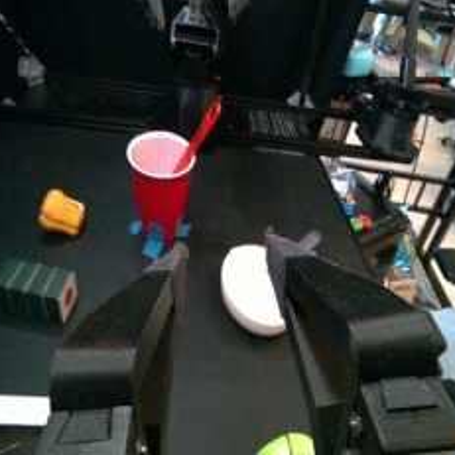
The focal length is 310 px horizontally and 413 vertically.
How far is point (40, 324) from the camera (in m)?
0.35
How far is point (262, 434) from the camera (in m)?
0.31
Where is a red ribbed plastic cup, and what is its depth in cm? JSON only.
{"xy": [162, 195], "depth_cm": 40.8}
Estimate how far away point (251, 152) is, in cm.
65.7
